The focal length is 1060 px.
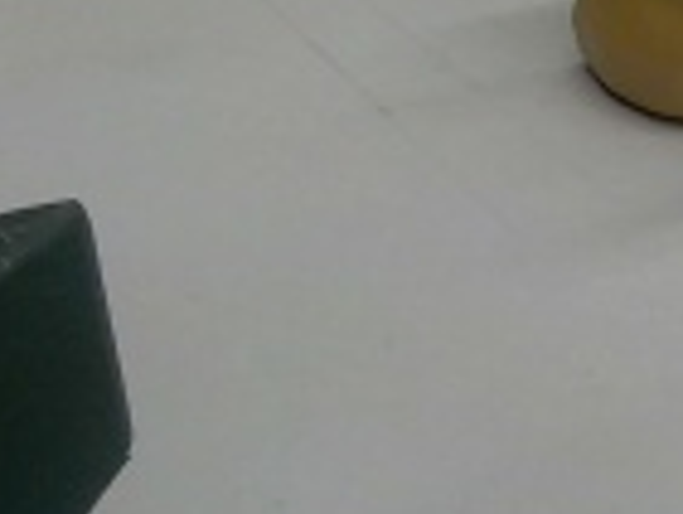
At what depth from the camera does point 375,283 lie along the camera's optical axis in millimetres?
235

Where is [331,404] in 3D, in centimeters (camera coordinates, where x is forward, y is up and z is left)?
(20.4, -2.8, 0.1)

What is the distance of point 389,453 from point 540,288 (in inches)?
2.31

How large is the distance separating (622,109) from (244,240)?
11.7 centimetres

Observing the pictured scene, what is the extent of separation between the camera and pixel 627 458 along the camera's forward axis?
7.32 inches

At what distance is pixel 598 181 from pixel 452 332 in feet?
0.230

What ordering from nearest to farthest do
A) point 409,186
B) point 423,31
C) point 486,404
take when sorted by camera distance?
point 486,404 → point 409,186 → point 423,31

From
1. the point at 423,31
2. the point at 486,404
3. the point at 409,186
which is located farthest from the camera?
the point at 423,31

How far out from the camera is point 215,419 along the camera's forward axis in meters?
0.203

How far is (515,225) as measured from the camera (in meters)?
0.251

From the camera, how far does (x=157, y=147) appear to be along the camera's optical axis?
0.289 meters

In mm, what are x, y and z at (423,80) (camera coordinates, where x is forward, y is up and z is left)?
(316, 52, -25)

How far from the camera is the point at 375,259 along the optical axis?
243 mm

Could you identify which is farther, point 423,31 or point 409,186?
point 423,31

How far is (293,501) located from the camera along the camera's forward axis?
7.29 inches

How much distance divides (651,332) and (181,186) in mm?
121

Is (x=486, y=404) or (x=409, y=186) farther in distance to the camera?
(x=409, y=186)

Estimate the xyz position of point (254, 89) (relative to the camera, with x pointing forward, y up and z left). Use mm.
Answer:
(315, 47, 23)

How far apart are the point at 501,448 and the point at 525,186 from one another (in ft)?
0.303

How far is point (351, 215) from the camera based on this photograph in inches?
10.12

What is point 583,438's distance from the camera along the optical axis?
0.191 meters

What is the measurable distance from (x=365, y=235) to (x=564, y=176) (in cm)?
5.6

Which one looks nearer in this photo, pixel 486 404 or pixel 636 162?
pixel 486 404
